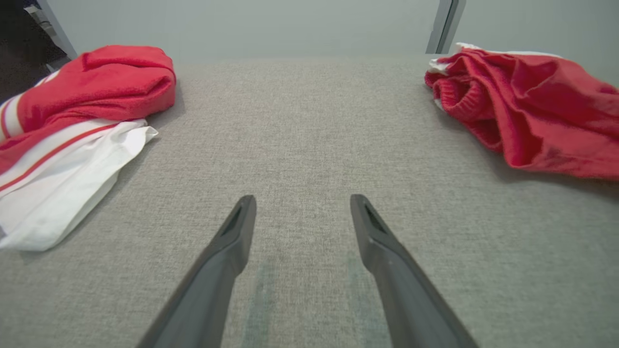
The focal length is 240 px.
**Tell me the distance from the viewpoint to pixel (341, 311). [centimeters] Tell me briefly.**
Around 11.7 cm.

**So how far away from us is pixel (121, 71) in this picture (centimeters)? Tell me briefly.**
I'd say 20.9 cm.

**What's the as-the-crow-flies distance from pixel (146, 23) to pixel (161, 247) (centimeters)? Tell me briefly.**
Best guess: 69.7 cm.

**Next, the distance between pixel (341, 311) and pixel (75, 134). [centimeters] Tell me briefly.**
Straight line: 23.6 cm.

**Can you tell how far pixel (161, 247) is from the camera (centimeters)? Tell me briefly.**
About 14.0 cm from the camera.

